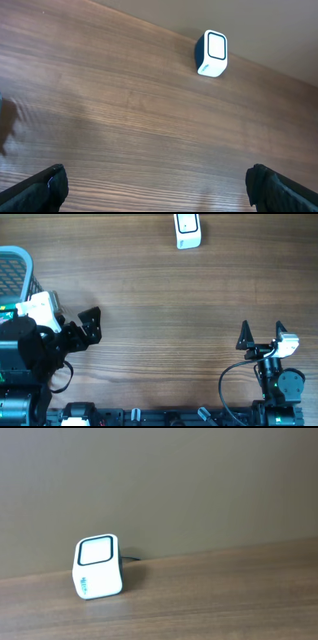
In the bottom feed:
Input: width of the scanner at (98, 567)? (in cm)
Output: 9.4
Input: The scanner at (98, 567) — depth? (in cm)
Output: 49.9
